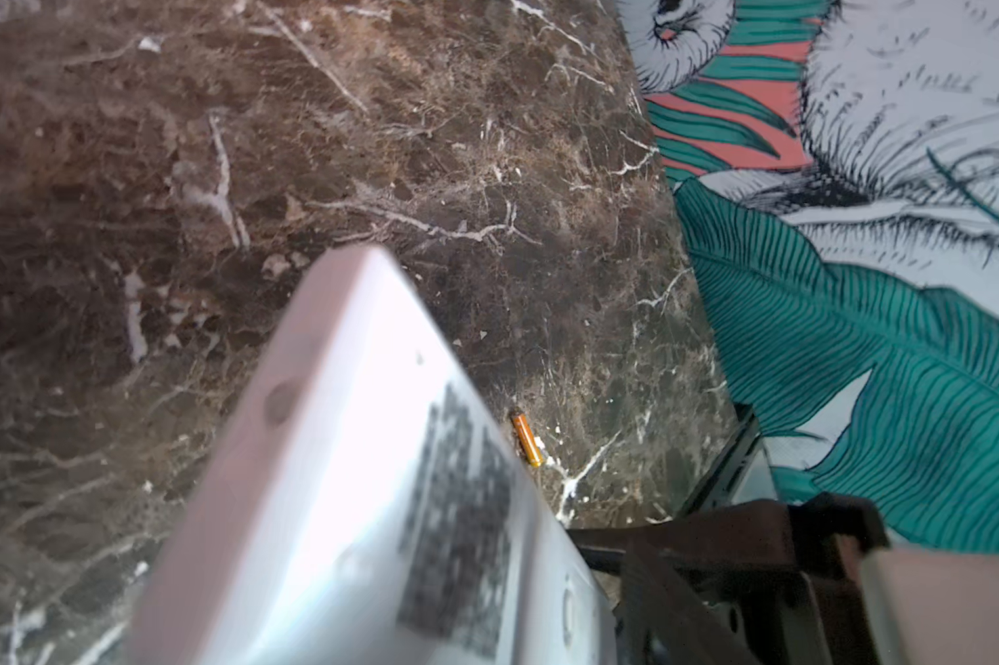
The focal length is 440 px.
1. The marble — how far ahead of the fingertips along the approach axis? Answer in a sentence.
Along where the gripper points, the separation between its tips and the marble is 18.2 cm.
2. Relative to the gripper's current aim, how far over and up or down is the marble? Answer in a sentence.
Lining up the fingers on the marble means moving them 15.9 cm to the left and 7.1 cm up.
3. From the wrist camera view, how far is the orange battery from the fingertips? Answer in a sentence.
The distance from the fingertips to the orange battery is 26.8 cm.
